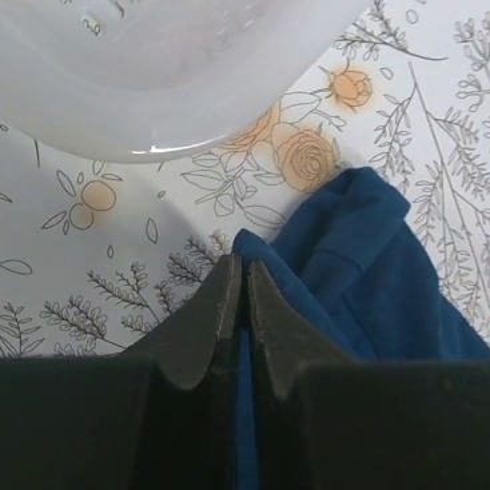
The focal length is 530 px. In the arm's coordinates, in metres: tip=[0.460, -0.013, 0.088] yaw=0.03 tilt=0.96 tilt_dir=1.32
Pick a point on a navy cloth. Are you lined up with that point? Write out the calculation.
Navy cloth: pixel (346, 262)
Where the gripper would land if it went straight down: (183, 257)
Error right in the image ≈ 0.057 m
Error up in the image ≈ -0.002 m
Image right, in the arm's axes = (cos(yaw), sin(yaw)) = (cos(0.03), sin(0.03)) = (1.000, 0.030)
Image up, in the arm's axes = (-sin(yaw), cos(yaw)) = (-0.030, 1.000)
Move = error right × image right + error up × image up = 0.057 × (1.000, 0.030) + (-0.002) × (-0.030, 1.000) = (0.057, 0.000) m
New position = tip + move = (0.460, -0.013) + (0.057, 0.000) = (0.517, -0.013) m
Length of the move = √(0.057² + 0.000²) = 0.057 m
Lined up (within 0.02 m)? 0.057 ≥ 0.02, so no
